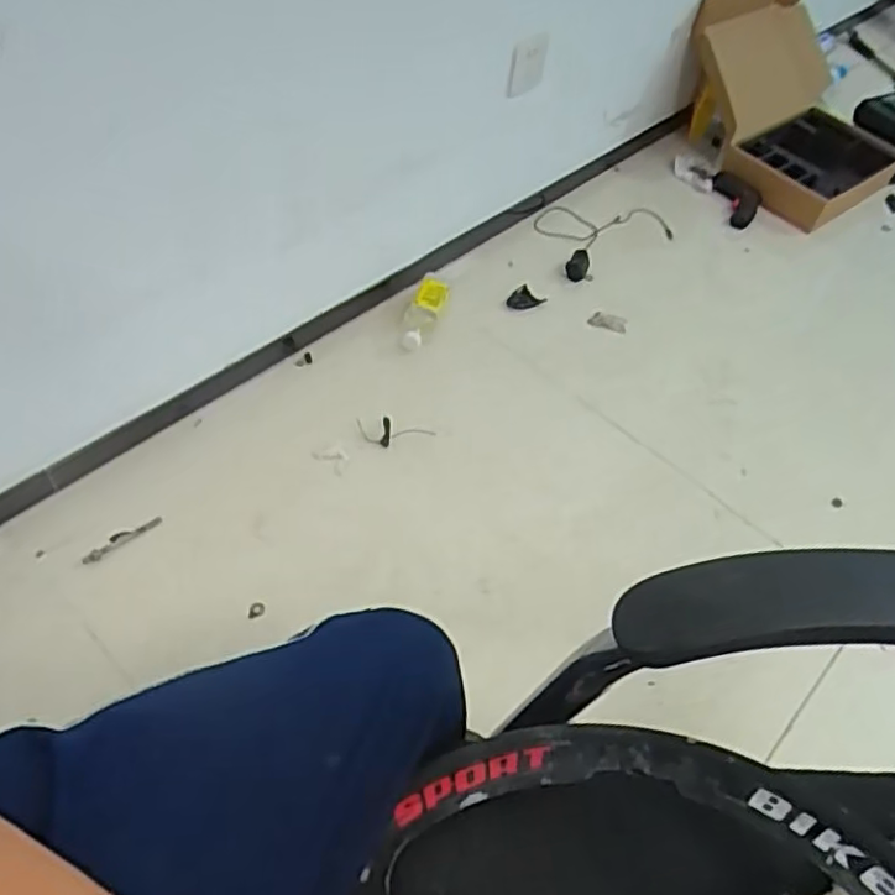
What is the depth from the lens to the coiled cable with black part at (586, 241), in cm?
163.2
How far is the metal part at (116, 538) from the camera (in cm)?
107.9
